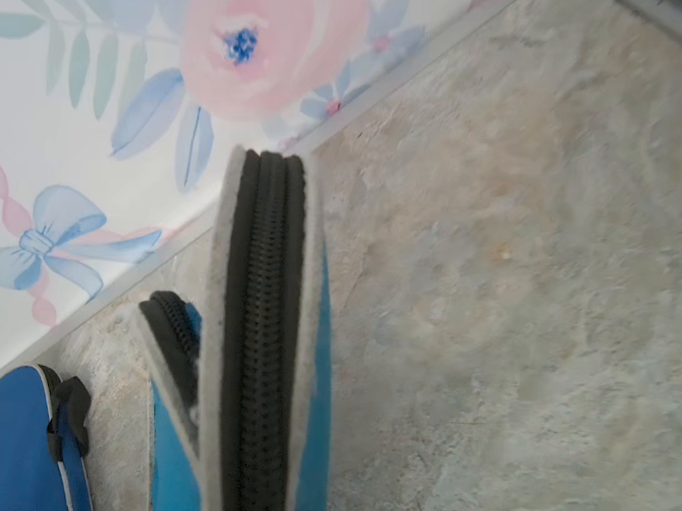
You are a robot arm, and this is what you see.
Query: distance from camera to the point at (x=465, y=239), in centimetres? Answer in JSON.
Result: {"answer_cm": 29.1}
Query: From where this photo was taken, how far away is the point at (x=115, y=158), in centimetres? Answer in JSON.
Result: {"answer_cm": 29.6}
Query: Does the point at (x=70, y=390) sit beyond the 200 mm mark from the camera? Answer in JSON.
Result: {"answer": true}
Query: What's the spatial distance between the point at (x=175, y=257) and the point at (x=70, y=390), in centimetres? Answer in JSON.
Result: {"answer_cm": 15.7}
